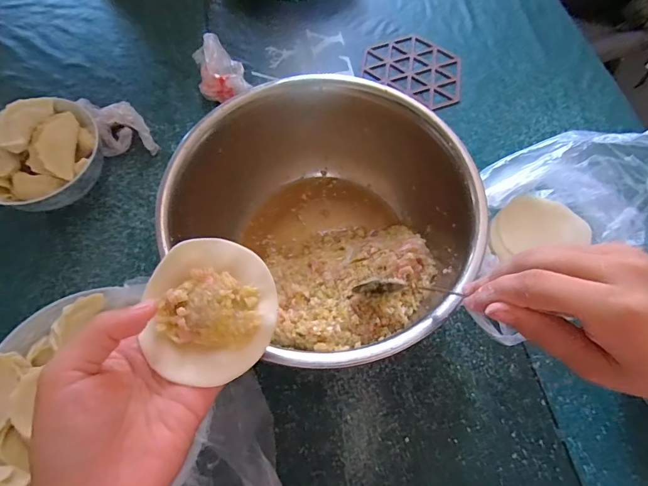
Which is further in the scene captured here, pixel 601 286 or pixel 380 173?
pixel 380 173

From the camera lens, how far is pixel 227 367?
0.223 meters

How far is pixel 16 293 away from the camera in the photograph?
0.407 metres

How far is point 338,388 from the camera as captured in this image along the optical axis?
1.188 ft

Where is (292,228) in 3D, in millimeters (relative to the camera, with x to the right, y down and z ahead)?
(-34, -15, 428)

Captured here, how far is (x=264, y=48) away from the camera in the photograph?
0.532 metres

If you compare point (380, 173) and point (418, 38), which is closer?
point (380, 173)

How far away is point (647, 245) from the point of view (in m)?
0.366

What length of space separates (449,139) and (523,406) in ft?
0.797

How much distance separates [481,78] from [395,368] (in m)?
0.379

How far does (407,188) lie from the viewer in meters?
0.407

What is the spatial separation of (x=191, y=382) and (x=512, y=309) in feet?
0.566

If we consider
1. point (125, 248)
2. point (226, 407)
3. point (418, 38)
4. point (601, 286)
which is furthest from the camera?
point (418, 38)

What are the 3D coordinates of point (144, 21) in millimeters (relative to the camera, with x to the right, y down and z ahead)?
(-253, -311, 564)

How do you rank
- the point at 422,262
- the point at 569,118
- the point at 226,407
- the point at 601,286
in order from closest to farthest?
the point at 601,286, the point at 226,407, the point at 422,262, the point at 569,118

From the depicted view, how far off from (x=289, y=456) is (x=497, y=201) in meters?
0.300

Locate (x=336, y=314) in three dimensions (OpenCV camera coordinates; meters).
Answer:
(0.010, 0.060, 0.334)

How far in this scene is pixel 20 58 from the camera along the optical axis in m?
0.531

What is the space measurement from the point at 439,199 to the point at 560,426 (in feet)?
0.735

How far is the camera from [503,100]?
0.495 metres

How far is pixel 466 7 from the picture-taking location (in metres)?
0.562

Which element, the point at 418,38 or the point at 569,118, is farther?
the point at 418,38

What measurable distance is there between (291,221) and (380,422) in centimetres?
21.5
